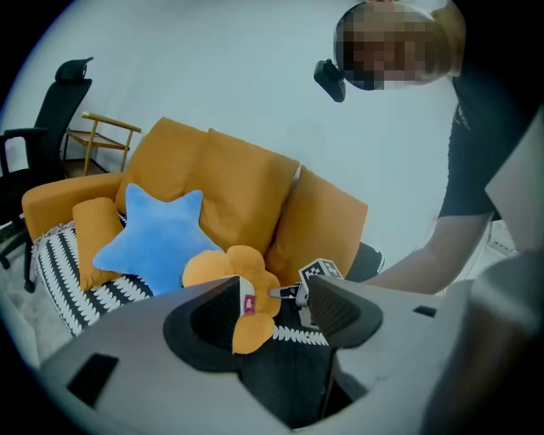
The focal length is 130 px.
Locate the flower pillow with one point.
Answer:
(212, 262)

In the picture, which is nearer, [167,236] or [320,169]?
[167,236]

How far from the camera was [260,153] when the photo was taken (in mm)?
451

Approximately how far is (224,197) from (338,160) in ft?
1.712

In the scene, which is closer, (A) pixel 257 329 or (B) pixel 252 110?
(A) pixel 257 329

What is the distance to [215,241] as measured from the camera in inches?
15.75

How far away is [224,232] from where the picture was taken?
16.09 inches

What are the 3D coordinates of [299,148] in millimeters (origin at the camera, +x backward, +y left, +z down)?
(-526, -113, -297)

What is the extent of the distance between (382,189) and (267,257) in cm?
68.6

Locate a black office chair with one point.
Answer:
[52,110]

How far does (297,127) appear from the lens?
501mm

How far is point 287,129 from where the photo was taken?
1.658ft

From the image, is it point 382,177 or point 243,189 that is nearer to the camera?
point 243,189

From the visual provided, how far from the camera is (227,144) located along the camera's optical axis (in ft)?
1.394

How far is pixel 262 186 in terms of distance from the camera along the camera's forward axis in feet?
1.446

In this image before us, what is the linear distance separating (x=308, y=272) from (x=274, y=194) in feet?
0.917

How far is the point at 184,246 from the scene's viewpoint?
273mm

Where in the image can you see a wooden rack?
(102, 137)

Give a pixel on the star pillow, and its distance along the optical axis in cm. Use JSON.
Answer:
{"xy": [157, 239], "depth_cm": 22.8}

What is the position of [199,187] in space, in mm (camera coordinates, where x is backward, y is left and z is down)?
(-413, 265, -99)

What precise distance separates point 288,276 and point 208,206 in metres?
0.372
